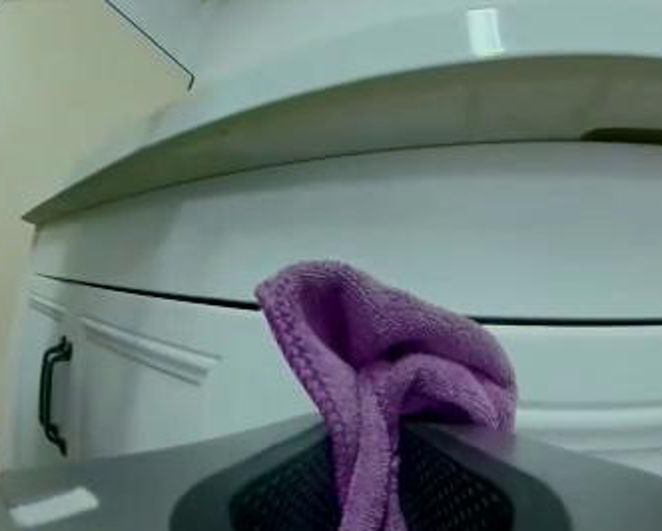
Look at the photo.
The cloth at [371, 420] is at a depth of 86 millimetres.
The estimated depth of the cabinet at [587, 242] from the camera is 105 millimetres.
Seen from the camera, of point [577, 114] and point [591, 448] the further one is point [577, 114].
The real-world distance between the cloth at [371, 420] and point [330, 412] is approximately 14 millimetres.
